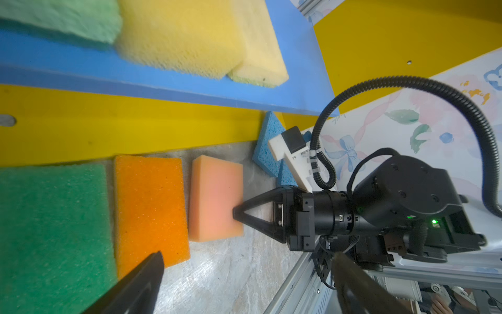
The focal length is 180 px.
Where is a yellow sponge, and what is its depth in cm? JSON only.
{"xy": [183, 36], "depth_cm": 8.6}
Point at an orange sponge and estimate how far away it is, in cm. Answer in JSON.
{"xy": [150, 216], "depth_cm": 18.8}
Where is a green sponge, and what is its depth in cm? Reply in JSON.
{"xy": [58, 270], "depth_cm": 13.4}
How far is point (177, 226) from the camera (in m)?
0.204
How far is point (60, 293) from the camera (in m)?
0.132
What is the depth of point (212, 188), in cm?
24.0
